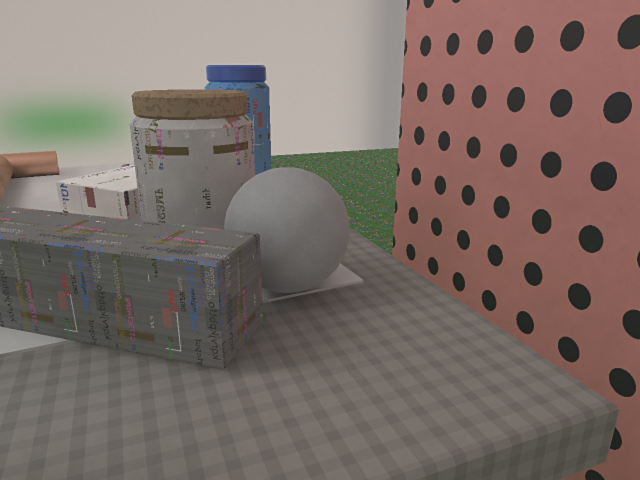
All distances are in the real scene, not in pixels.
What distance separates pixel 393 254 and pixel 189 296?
0.616 metres

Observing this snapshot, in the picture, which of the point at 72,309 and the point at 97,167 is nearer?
the point at 72,309

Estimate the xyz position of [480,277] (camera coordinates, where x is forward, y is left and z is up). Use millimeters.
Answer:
(590, -195, -46)

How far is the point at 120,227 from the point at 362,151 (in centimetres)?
523.3

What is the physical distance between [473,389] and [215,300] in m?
0.105

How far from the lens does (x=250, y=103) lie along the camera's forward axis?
44.8cm

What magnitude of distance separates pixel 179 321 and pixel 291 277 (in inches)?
2.43

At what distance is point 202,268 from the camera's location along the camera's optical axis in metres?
0.183

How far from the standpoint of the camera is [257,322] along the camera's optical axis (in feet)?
0.738

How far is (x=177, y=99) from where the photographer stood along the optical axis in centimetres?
28.9

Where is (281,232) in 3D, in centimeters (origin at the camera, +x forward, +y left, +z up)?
(22.7, 1.8, 0.4)

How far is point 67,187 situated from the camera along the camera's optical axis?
0.389 metres

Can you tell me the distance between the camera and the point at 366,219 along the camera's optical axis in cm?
293.2

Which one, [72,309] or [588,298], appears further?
[588,298]

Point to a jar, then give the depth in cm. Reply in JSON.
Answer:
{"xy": [190, 154], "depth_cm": 29.7}

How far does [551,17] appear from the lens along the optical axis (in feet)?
1.484

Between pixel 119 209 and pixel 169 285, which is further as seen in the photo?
pixel 119 209

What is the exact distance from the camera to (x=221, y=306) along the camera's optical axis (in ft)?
0.617
